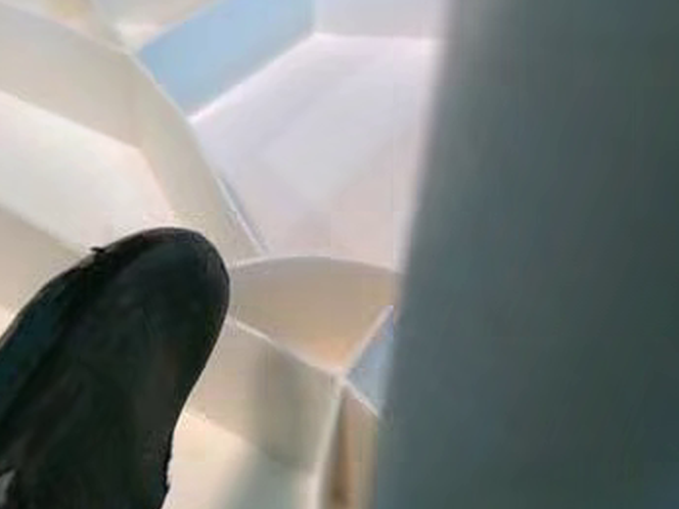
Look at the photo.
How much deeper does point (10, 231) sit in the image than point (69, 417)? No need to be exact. Roughly 86 mm.
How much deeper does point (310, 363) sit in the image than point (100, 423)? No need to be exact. Roughly 45 mm.
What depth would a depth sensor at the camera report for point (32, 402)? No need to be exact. Roughly 66 mm.
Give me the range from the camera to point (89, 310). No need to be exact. Roughly 72 mm.
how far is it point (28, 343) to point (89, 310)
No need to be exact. Roughly 6 mm.
